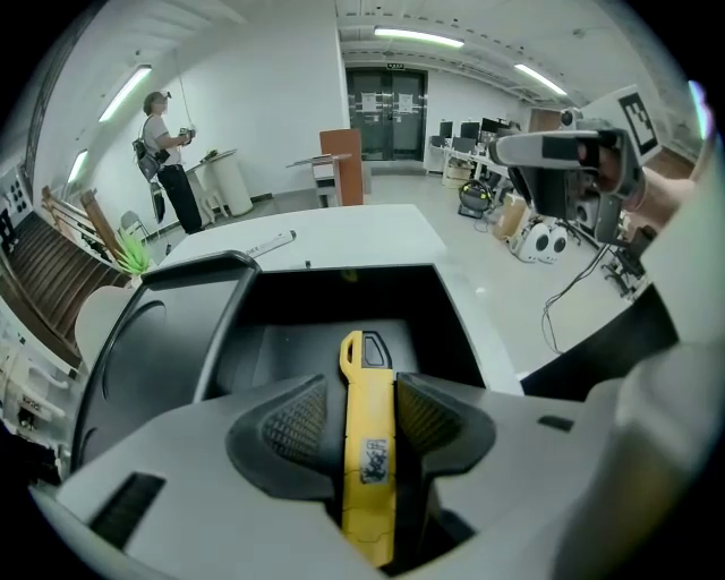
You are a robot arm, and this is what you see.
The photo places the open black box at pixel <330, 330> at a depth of 14cm.
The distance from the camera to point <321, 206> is 190cm.
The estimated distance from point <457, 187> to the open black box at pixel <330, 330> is 392cm.
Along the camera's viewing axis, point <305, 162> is 151cm out.
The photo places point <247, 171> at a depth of 176cm.
